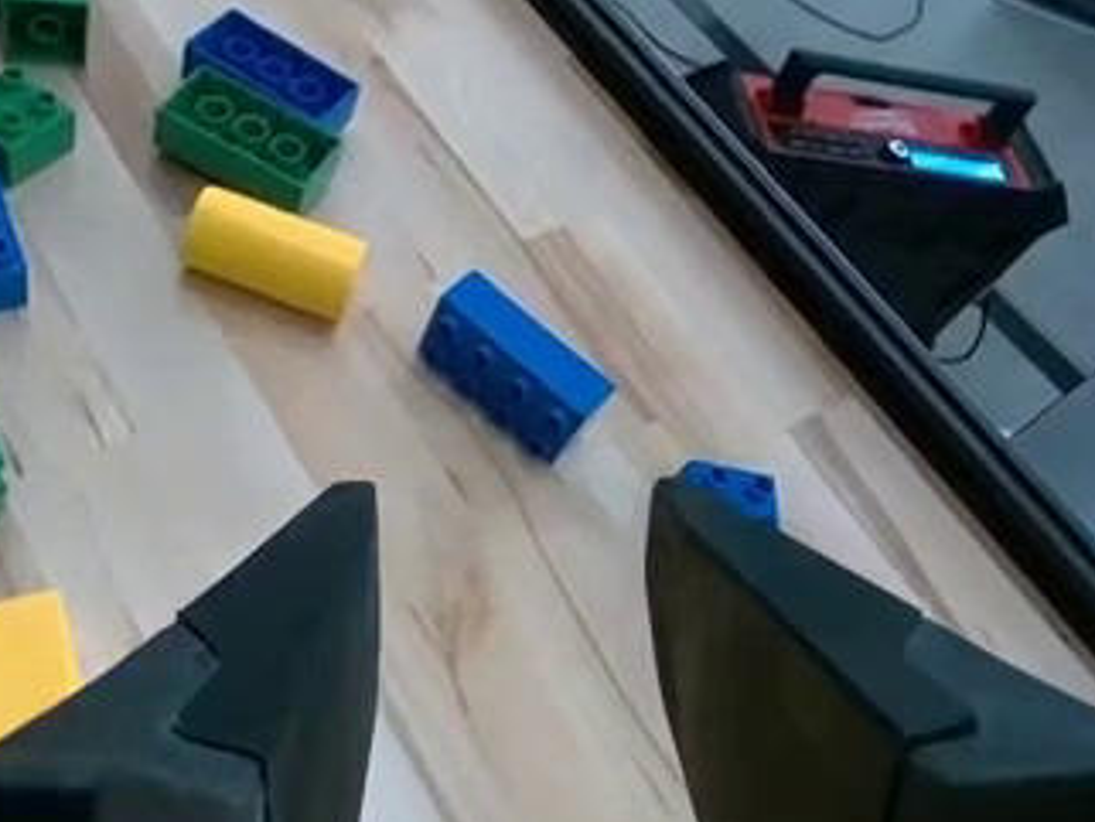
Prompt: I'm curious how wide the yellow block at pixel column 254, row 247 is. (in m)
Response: Best guess: 0.029 metres.

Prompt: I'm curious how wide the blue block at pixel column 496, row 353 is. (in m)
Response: Best guess: 0.036 metres.

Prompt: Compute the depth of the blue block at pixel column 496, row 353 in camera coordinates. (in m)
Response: Looks like 0.373 metres.

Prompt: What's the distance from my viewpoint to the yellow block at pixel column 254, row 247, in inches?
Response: I'd say 15.0 inches.

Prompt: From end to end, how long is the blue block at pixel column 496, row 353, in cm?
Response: It measures roughly 6.2 centimetres.

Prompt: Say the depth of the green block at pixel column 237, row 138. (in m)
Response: 0.415 metres or so.

